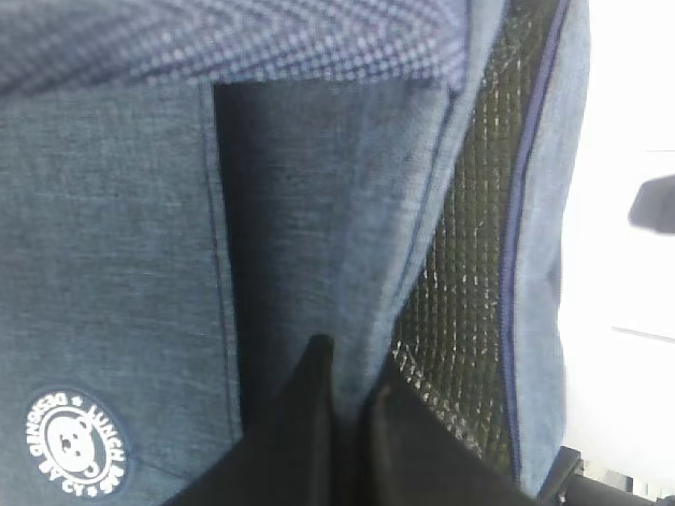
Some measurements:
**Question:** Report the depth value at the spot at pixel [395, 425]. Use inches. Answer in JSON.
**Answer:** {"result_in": 3.2}

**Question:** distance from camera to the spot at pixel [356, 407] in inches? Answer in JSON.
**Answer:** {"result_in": 3.6}

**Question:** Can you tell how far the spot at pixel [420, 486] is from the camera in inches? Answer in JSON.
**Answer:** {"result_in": 2.6}

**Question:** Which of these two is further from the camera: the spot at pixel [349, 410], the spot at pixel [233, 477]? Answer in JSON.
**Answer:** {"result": "spot at pixel [349, 410]"}

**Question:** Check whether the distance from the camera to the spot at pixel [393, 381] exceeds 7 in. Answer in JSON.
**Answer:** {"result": false}

